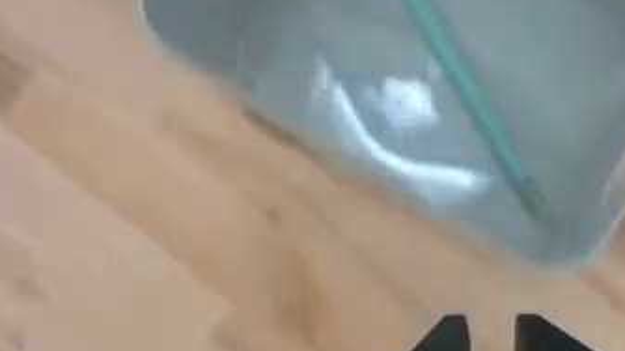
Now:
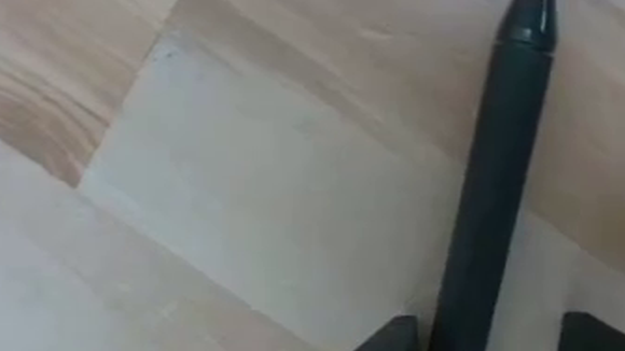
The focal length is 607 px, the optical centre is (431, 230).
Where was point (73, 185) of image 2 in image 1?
out of view
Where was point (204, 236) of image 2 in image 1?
out of view
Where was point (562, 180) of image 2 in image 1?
out of view
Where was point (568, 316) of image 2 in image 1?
on the gripper
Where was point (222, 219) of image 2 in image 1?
out of view
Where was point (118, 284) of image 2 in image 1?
out of view
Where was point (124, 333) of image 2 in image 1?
out of view
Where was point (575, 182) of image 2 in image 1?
out of view
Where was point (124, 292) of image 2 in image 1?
out of view
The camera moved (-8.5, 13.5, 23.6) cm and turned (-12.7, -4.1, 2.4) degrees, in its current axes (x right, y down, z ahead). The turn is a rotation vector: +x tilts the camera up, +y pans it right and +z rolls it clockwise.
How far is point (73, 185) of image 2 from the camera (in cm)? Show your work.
Match in image 1: out of view, so can't triangulate
Depth by eye ≈ 10.5 cm
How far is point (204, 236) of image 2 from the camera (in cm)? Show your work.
Match in image 1: out of view, so can't triangulate
Depth by eye ≈ 10.5 cm
